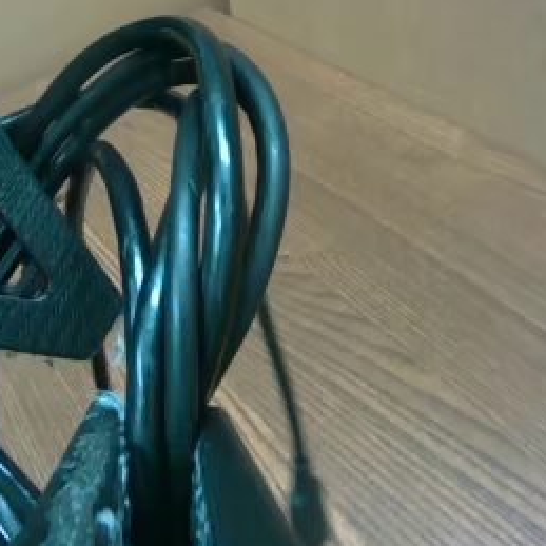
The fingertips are thirty-five centimetres off the work surface.
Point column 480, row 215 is zero centimetres above the work surface.
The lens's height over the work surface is forty-three centimetres.
